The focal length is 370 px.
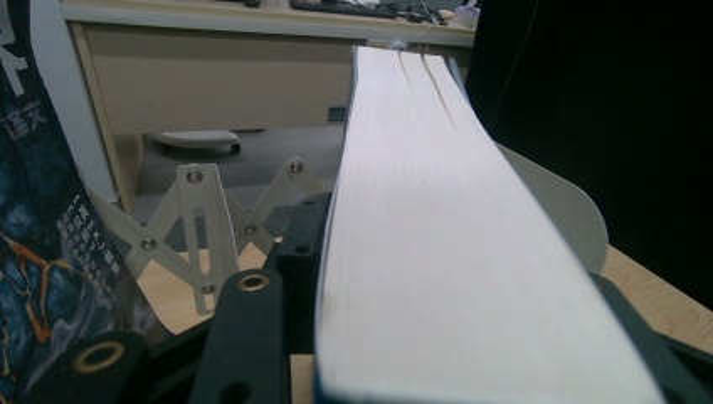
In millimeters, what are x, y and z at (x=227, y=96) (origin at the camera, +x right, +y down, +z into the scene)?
(-469, -381, 1317)

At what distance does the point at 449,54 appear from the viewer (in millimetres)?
1545

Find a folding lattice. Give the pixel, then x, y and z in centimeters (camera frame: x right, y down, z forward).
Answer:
(197, 228), at (-11.8, 1.9, 27.0)

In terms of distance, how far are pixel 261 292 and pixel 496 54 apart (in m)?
1.426

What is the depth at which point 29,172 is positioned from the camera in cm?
16.0

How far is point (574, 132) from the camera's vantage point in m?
1.276

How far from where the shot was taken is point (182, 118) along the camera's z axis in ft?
4.278

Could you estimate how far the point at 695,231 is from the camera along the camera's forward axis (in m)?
0.924

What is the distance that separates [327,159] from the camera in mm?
1993

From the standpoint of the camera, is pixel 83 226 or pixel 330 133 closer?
pixel 83 226

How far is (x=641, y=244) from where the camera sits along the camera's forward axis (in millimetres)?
1057

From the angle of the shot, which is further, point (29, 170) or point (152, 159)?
point (152, 159)

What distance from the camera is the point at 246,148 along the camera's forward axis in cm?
198.3

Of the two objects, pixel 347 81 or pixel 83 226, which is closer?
pixel 83 226

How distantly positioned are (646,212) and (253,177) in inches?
59.49

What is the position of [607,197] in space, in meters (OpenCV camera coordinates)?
(0.803, -0.014, 1.162)

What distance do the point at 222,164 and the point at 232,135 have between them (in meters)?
0.169

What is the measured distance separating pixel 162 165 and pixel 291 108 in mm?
757
